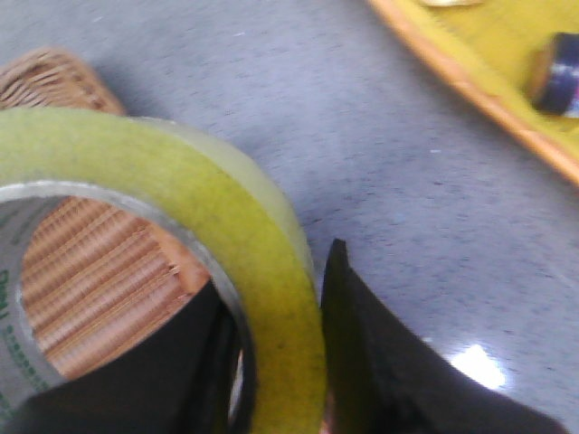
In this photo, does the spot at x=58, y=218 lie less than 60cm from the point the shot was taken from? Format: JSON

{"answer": true}

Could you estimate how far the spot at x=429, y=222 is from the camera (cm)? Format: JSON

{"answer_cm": 29.6}

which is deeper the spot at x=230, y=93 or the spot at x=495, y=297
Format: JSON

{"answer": "spot at x=230, y=93"}

